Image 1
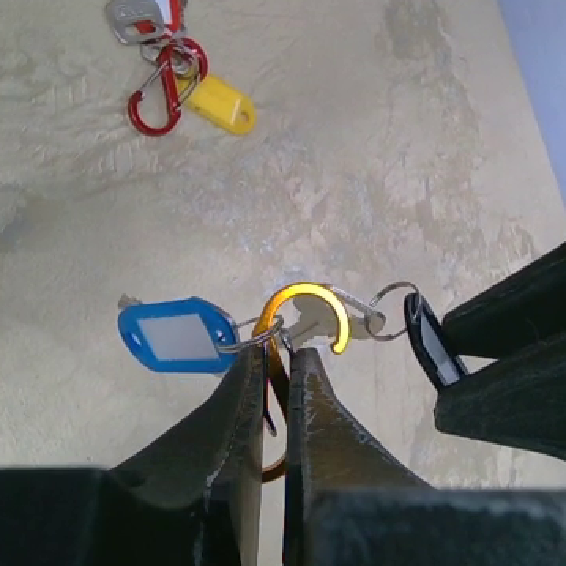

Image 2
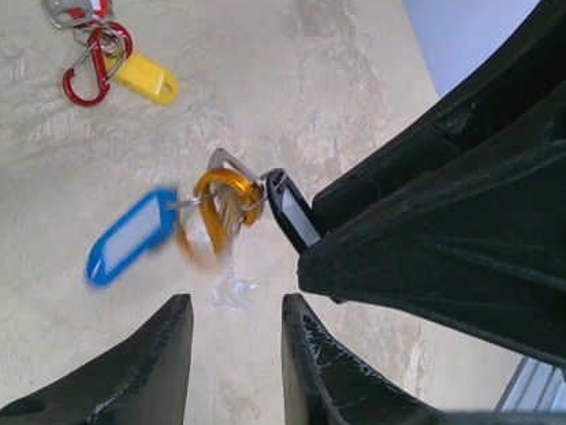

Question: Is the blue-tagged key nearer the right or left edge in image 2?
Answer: left

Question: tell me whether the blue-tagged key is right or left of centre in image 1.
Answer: left

